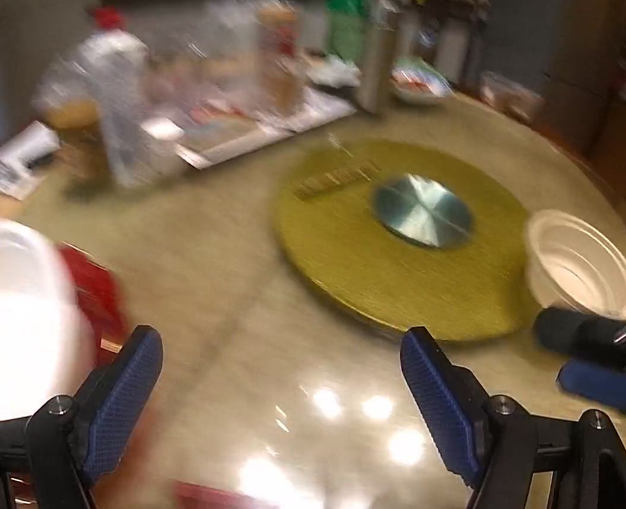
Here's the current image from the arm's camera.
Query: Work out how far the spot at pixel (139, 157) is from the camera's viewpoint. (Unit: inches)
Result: 13.8 inches.
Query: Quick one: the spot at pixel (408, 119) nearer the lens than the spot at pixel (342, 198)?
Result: No.
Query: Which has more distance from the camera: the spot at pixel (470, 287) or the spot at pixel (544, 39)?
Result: The spot at pixel (544, 39).
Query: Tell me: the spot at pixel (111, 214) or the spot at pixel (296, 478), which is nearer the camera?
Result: The spot at pixel (296, 478).
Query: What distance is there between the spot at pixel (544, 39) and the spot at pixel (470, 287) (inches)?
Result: 58.8 inches.
